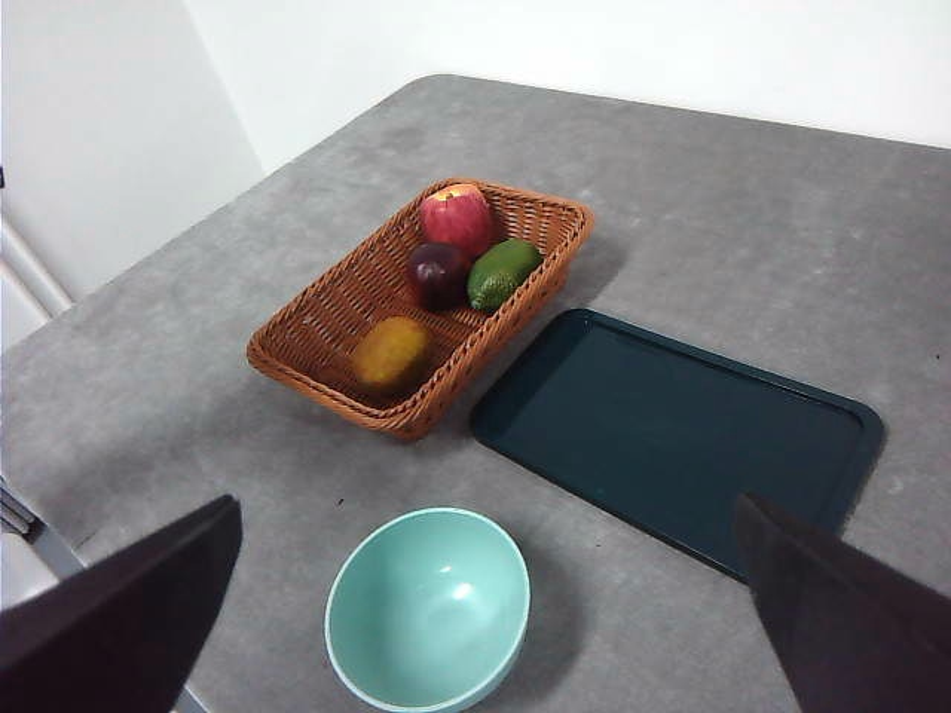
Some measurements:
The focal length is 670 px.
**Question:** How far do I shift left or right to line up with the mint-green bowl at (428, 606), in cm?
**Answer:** 3.8cm left.

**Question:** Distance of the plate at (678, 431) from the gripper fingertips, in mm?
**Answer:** 395mm.

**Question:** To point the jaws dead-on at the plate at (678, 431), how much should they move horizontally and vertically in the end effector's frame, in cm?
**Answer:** 14.0cm right and 15.9cm down.

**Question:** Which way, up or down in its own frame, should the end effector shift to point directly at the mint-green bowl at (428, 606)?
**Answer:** Down.

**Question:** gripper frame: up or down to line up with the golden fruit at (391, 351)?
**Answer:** Down.

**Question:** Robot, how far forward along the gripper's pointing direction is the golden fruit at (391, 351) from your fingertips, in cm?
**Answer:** 39.2cm.

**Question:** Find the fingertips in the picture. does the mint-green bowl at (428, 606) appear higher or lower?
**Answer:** Lower.

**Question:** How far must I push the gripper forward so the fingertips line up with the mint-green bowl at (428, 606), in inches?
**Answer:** 9.5in.

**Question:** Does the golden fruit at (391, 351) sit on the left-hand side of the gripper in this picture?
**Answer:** Yep.

